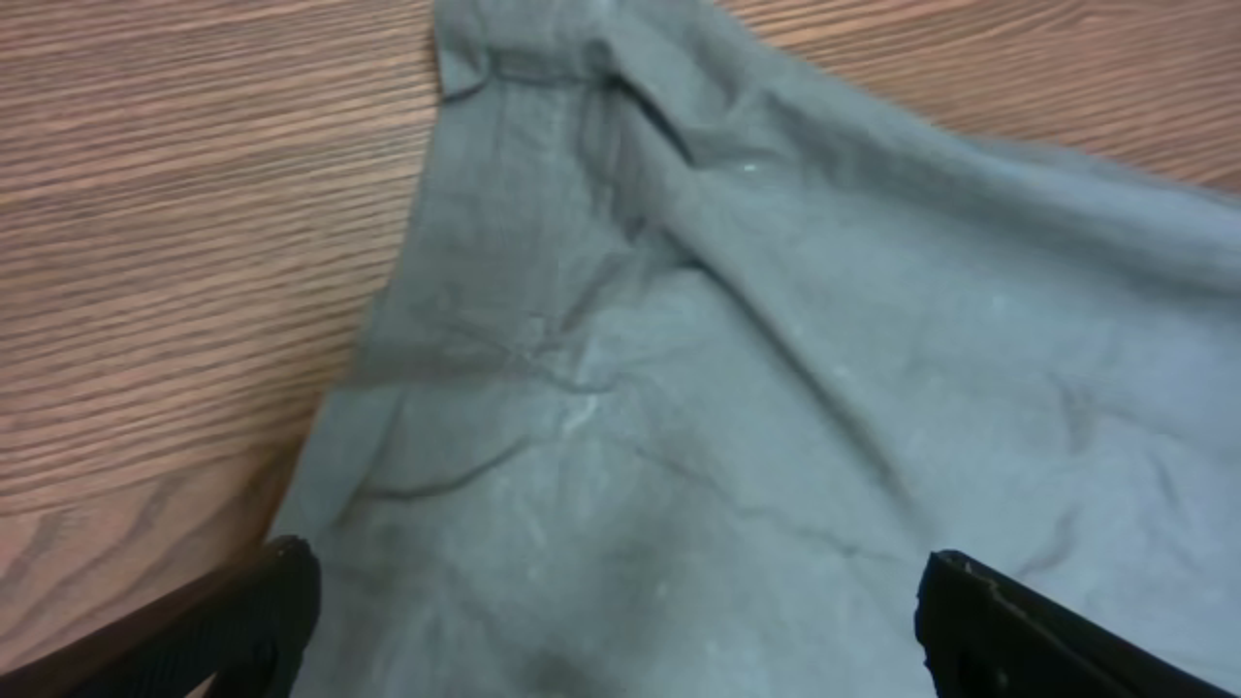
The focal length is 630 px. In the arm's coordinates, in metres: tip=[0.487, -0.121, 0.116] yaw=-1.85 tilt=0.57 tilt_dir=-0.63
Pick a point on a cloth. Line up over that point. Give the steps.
Cloth: at (795, 340)
Where the gripper would land: (543, 477)
Gap right in the image ≈ 0.092 m
Gap up in the image ≈ 0.048 m
Image right, in the arm's axes = (cos(yaw), sin(yaw)) = (cos(-1.85), sin(-1.85)) = (-0.276, -0.961)
Image up, in the arm's axes = (-sin(yaw), cos(yaw)) = (0.961, -0.276)
Move = gap right × image right + gap up × image up = 0.092 × (-0.276, -0.961) + 0.048 × (0.961, -0.276) = (0.021, -0.102) m
Target = tip + move = (0.487, -0.121) + (0.021, -0.102) = (0.508, -0.223) m
Length of the move = √(0.021² + (-0.102)²) = 0.104 m
Lined up to begin with (within 0.02 m)? 0.104 ≥ 0.02, so no
